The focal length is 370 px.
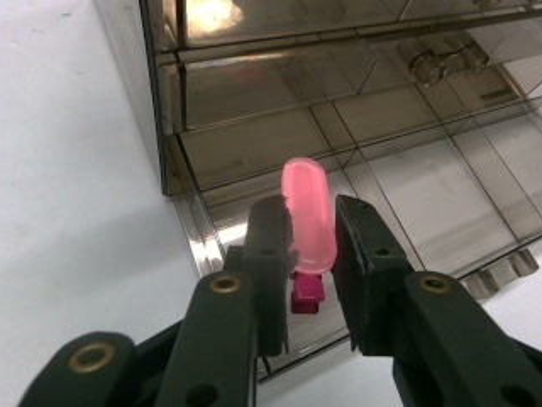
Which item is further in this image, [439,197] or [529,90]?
[529,90]

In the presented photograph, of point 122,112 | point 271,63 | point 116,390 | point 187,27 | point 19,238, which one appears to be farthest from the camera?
point 122,112

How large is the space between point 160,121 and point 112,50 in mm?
98

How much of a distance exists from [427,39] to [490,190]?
9.7 centimetres

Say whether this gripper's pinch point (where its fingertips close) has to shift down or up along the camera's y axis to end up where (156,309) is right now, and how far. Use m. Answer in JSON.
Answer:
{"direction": "down", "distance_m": 0.031}

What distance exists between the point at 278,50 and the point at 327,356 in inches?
4.27

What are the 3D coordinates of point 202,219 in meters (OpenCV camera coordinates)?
(-0.026, 0.006, 0.137)

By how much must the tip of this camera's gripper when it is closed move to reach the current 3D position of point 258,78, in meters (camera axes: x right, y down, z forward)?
(-0.015, -0.046, 0.001)

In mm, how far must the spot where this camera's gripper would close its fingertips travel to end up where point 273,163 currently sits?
62

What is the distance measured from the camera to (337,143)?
0.180m

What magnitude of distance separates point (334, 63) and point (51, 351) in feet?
0.440

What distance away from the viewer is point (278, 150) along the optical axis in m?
0.172

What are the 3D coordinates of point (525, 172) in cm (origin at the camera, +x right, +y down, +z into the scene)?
(14.4, -1.8, 20.4)

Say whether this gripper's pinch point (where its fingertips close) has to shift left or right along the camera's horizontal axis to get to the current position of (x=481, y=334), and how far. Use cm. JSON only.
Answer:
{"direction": "right", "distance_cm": 2.2}

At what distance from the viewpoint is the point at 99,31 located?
185 mm

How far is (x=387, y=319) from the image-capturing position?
74 millimetres

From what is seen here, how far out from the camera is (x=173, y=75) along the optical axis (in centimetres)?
9.9

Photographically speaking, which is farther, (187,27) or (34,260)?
(34,260)

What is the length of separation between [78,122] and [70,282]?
7.0cm

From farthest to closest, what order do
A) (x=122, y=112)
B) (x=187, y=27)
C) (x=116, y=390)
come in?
1. (x=122, y=112)
2. (x=187, y=27)
3. (x=116, y=390)

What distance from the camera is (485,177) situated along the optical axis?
19.5 cm

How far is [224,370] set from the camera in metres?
0.051

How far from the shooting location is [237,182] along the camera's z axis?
0.162 m

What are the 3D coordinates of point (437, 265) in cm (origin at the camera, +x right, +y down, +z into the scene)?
(7.6, 2.8, 16.5)

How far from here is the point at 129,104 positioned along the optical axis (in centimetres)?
16.9

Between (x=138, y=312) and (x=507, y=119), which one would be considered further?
(x=507, y=119)

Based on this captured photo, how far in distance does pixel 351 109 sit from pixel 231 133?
67 millimetres
